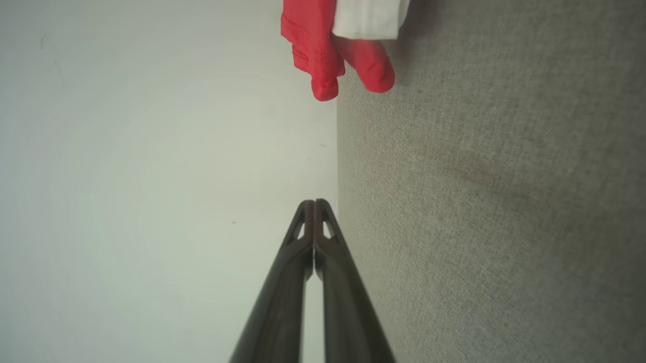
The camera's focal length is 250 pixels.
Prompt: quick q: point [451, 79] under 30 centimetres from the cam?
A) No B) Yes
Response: B

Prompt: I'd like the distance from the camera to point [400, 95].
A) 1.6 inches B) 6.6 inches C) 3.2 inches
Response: B

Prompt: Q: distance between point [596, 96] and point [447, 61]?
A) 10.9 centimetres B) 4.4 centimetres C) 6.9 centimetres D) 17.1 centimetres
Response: C

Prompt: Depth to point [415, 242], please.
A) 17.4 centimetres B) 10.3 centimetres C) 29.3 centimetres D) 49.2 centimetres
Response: A

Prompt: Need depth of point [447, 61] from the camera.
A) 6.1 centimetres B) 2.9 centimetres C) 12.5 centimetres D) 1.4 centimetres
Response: C

